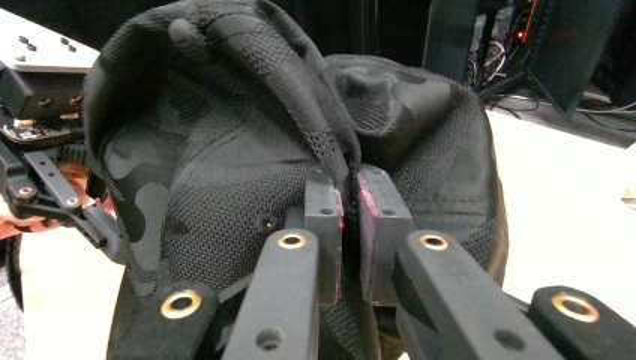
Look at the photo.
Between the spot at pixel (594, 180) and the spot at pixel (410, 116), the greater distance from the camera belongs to the spot at pixel (594, 180).
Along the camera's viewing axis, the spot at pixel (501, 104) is 183.5 cm out.
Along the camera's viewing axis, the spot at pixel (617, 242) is 29.2 cm out.
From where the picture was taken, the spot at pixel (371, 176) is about 9.8 cm away.
